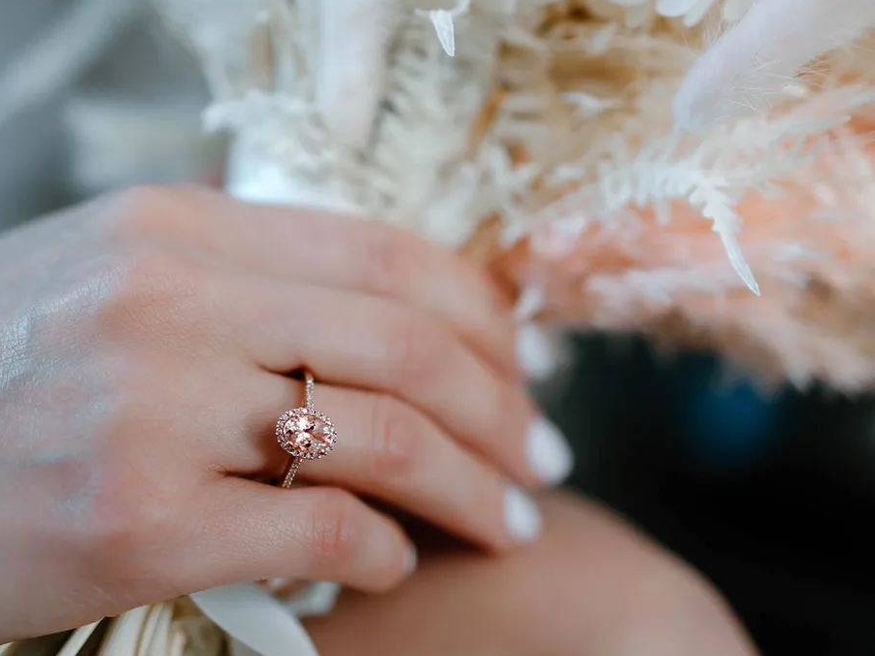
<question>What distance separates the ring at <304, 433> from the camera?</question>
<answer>Approx. 185 mm</answer>
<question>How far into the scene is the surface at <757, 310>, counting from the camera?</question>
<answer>Approx. 211 mm</answer>
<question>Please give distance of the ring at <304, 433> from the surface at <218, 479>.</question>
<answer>Approx. 15 mm</answer>
